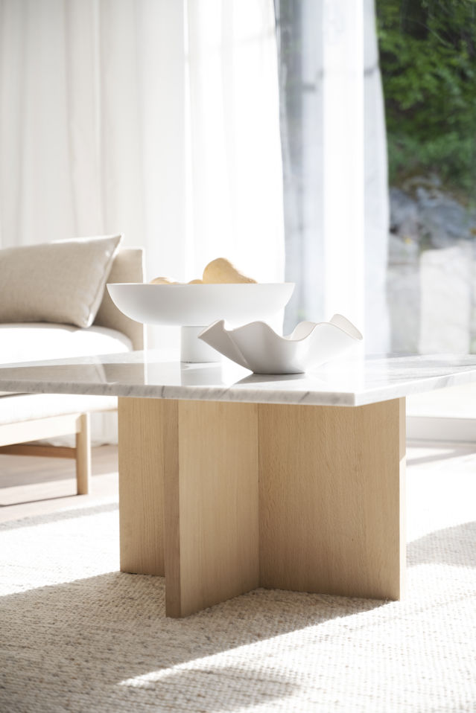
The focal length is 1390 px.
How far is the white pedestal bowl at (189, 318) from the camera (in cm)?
266.1
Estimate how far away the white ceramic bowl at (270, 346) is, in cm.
232.6
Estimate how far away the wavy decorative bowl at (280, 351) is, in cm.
232.6
